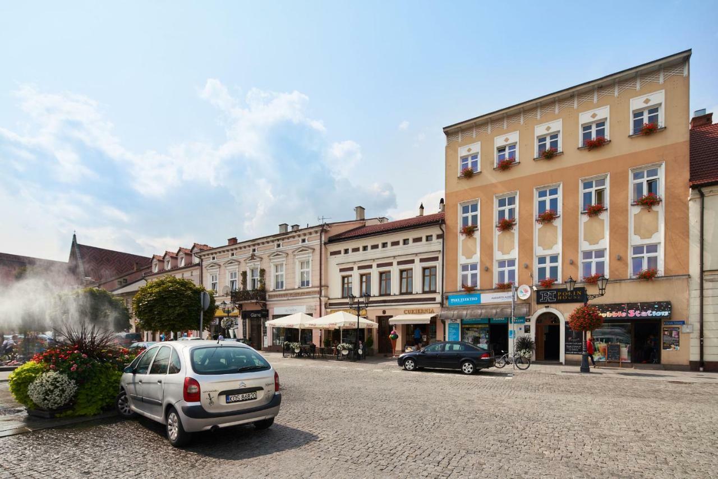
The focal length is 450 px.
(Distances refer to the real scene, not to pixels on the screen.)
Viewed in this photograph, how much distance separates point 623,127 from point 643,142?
124cm

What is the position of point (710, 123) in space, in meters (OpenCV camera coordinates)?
(19.52, -6.46, 24.94)

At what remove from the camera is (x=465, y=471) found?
19.4ft

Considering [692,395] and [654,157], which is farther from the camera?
[654,157]

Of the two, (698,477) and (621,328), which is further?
(621,328)

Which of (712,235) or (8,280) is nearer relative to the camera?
(712,235)

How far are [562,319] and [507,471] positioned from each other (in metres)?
19.0

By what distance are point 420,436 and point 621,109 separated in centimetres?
2154

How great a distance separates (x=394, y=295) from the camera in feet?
97.3

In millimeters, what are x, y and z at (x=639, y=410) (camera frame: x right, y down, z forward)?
(6317, 3843, 10102)

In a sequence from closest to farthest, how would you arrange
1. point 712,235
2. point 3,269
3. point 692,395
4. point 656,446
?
point 656,446 → point 692,395 → point 712,235 → point 3,269

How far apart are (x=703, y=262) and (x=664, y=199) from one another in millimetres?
3221

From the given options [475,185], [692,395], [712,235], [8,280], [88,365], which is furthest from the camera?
[8,280]

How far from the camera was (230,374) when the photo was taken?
7.22 m

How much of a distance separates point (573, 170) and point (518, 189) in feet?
9.77

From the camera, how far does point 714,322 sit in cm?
1927

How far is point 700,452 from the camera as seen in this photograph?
6.81m

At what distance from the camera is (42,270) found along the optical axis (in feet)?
200

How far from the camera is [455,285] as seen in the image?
88.4 ft

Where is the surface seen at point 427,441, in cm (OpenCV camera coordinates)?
(113, 332, 739)

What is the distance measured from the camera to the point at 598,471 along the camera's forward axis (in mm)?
5996

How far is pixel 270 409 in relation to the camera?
7.45 meters

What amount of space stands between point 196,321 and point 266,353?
13.1m
